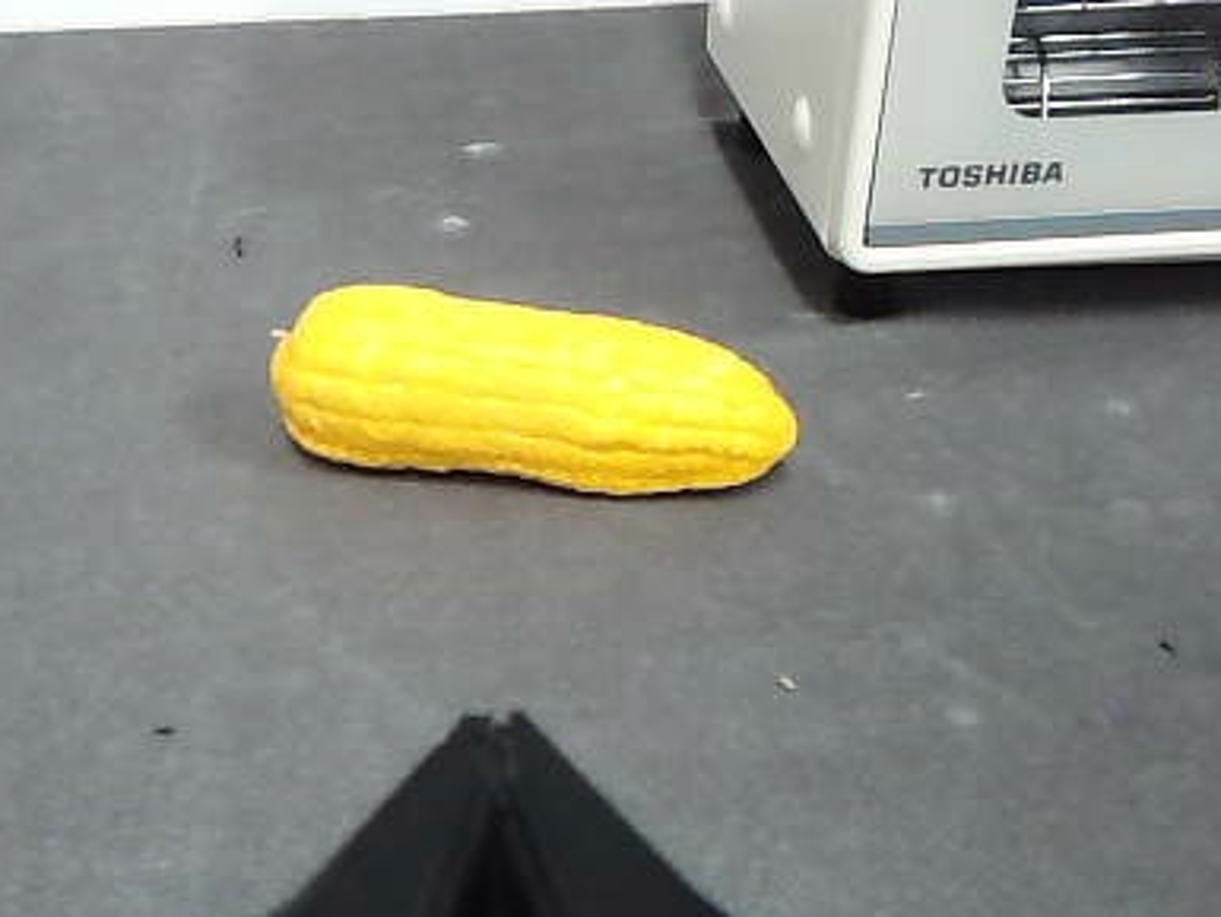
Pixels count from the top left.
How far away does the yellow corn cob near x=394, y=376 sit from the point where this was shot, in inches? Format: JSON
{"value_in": 14.1}
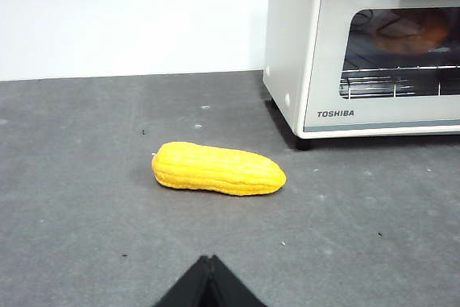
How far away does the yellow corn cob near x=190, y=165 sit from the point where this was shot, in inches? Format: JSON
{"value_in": 14.0}
